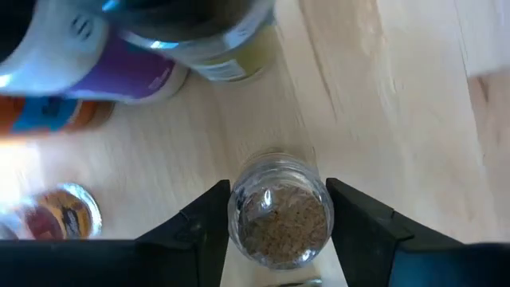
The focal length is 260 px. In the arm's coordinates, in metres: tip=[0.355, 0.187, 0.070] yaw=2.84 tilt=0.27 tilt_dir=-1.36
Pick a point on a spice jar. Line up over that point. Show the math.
Spice jar: pixel (280, 203)
Going straight down, the gripper lands at: (280, 190)
Offset right in the picture ≈ 0.002 m
Offset up in the picture ≈ 0.003 m
Picture right, in the arm's axes = (cos(yaw), sin(yaw)) = (cos(2.84), sin(2.84)) = (-0.955, 0.297)
Picture up, in the arm's axes = (-sin(yaw), cos(yaw)) = (-0.297, -0.955)
Move = offset right × picture right + offset up × picture up = 0.002 × (-0.955, 0.297) + 0.003 × (-0.297, -0.955) = (-0.003, -0.002) m
Target = tip + move = (0.355, 0.187) + (-0.003, -0.002) = (0.352, 0.185) m
Length of the move = √((-0.003)² + (-0.002)²) = 0.004 m
Already lined up (within 0.02 m)? 0.004 < 0.02, so yes
